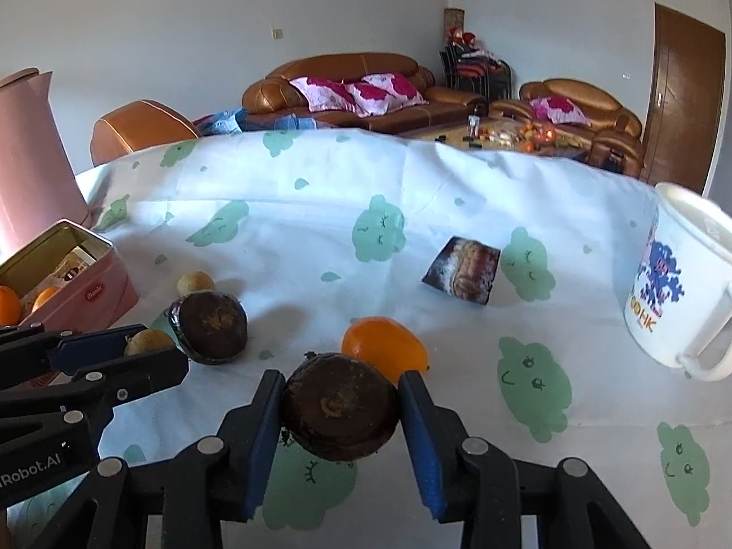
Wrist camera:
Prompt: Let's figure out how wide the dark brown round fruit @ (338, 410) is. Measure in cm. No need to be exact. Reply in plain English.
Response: It measures about 4 centimeters.

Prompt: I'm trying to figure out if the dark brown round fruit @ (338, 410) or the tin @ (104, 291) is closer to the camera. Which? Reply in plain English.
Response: The dark brown round fruit is nearer the lens.

